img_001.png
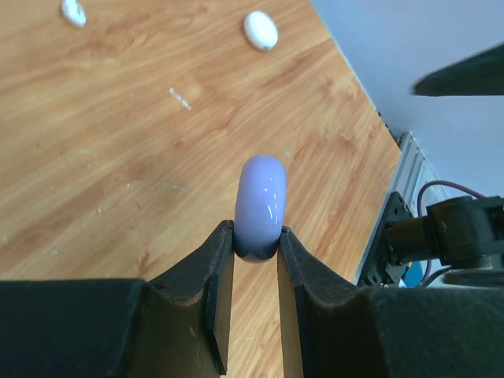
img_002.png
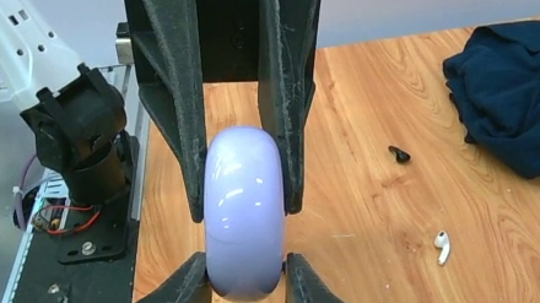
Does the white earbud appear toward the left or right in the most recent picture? right
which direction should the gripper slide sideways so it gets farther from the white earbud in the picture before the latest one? right
